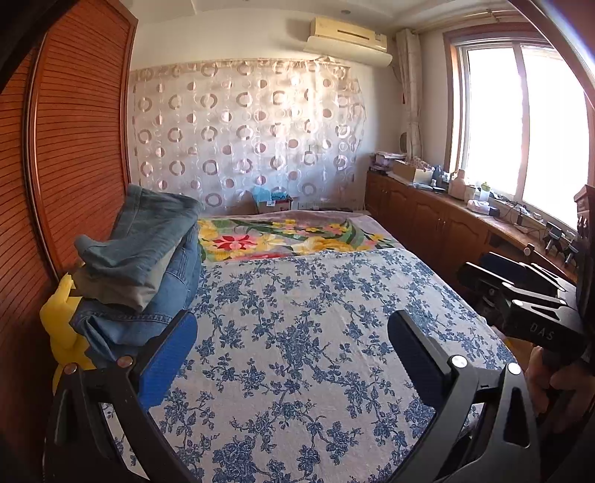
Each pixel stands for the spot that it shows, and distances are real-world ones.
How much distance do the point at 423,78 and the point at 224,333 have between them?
2672mm

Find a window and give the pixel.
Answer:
[521,123]

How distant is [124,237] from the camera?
292mm

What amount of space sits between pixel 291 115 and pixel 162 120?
120.4 centimetres

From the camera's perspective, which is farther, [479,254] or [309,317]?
[479,254]

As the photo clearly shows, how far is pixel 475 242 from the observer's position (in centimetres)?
113.1

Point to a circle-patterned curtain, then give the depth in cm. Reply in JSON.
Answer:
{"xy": [242, 141], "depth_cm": 190.8}

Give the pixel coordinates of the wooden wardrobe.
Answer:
[74,130]

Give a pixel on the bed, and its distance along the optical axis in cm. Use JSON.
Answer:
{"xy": [298, 334], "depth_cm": 32.9}

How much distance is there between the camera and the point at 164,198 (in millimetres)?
352

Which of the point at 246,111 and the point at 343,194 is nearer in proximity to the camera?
the point at 246,111

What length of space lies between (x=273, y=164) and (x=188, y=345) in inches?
85.29

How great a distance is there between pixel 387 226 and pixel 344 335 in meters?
1.966

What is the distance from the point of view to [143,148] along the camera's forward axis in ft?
5.528

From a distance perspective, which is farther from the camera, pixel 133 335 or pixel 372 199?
pixel 372 199

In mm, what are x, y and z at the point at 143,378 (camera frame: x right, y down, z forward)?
(-50, 43, 57)

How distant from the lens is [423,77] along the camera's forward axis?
61.16 inches

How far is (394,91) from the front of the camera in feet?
6.265

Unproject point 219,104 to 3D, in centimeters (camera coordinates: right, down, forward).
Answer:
(-64.7, -131.5, 169.3)

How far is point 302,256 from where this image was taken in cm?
53.9

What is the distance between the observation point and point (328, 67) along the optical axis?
1.696m

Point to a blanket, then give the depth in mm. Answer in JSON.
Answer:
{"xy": [290, 238], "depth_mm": 1274}
